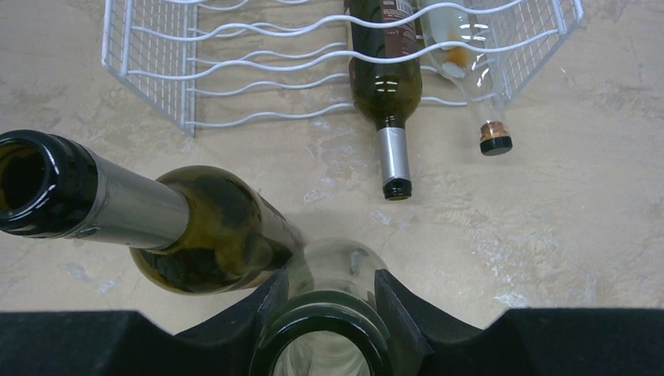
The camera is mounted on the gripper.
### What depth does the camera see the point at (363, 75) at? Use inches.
13.3

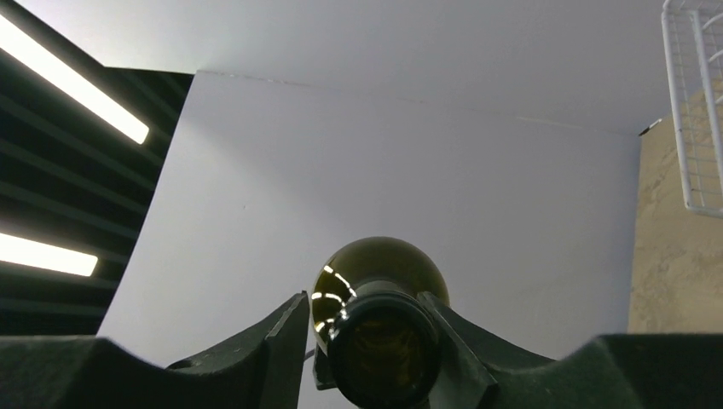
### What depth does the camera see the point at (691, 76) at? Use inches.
19.1

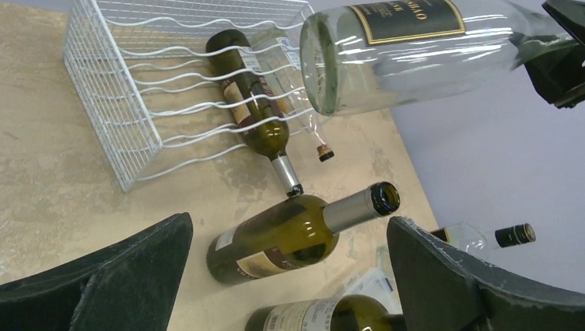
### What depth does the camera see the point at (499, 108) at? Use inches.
30.8

